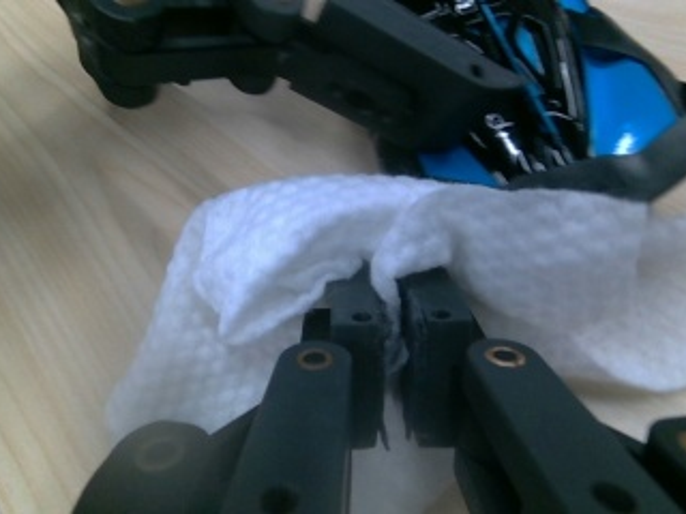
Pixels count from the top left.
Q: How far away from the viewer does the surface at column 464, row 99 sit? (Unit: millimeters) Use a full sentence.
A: The surface at column 464, row 99 sits 92mm from the camera.
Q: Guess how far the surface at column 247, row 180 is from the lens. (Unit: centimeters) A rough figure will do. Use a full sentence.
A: The estimated depth of the surface at column 247, row 180 from the camera is 15cm.
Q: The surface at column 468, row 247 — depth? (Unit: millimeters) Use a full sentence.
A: The distance from the camera to the surface at column 468, row 247 is 81mm.
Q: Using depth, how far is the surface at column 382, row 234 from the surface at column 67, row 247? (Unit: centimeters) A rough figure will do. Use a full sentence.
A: A string stretched from the surface at column 382, row 234 to the surface at column 67, row 247 would measure 11cm.
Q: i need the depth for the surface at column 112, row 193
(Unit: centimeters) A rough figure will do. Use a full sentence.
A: In this image, the depth of the surface at column 112, row 193 is roughly 15cm.
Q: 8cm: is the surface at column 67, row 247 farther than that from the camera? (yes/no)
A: yes
